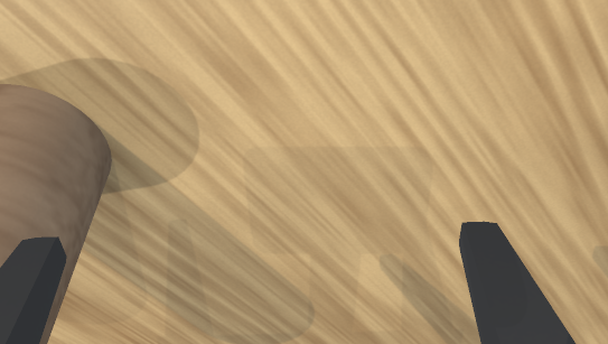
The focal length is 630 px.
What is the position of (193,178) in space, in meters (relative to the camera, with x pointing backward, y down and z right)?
(-0.184, 0.002, -0.032)

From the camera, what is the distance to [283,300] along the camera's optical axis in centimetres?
22.7

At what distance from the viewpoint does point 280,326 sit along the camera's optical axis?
239 millimetres

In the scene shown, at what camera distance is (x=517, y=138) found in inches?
6.65

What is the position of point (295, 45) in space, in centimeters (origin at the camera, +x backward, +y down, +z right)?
(-15.0, -3.0, -0.2)

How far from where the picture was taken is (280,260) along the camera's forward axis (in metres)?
0.210

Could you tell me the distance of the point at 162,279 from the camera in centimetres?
22.0

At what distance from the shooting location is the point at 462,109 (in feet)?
0.532

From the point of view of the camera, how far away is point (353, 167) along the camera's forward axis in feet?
0.586

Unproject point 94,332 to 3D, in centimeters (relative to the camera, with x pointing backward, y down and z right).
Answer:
(-24.5, 6.0, -7.9)

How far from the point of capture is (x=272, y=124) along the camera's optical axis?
16.8 cm

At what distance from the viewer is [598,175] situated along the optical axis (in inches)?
7.00
